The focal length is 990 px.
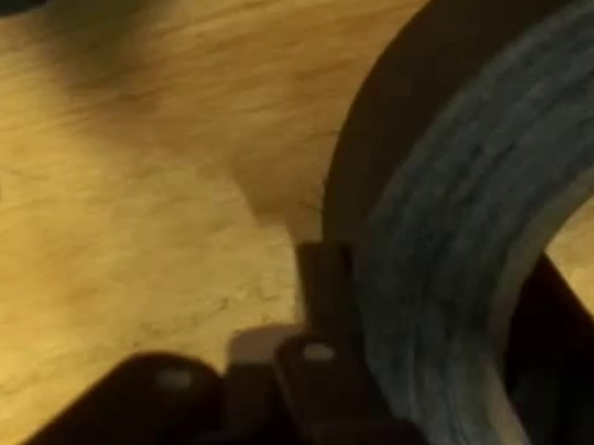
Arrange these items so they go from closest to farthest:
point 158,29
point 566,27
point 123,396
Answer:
point 123,396 → point 566,27 → point 158,29

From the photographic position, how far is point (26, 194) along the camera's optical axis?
197 mm

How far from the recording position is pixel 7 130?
0.191 m

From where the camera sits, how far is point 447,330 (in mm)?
157

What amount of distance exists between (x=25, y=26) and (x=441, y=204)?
0.087m

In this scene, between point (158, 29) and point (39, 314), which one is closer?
point (158, 29)

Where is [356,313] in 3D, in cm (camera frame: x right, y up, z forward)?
(0.8, -1.3, 14.4)

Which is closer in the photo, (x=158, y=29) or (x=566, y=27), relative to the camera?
(x=566, y=27)

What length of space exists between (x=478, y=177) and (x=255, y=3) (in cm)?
6.1

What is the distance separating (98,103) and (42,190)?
0.022 metres

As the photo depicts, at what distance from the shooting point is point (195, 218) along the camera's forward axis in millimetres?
202

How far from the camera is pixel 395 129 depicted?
0.158 m

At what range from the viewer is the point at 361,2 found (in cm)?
18.5

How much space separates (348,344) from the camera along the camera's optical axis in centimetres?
13.2

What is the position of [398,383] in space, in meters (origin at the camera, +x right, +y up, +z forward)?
(0.016, -0.025, 0.160)

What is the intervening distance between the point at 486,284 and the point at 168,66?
0.074m

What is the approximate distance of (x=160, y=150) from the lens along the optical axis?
0.195 meters

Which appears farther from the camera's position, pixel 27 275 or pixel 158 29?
pixel 27 275

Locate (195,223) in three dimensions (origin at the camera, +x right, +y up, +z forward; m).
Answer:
(-0.021, 0.000, 0.202)

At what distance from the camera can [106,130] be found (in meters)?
0.192

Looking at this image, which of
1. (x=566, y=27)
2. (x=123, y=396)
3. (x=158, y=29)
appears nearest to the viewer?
(x=123, y=396)

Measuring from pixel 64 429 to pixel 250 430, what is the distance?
23 mm

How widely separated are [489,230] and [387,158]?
0.019m
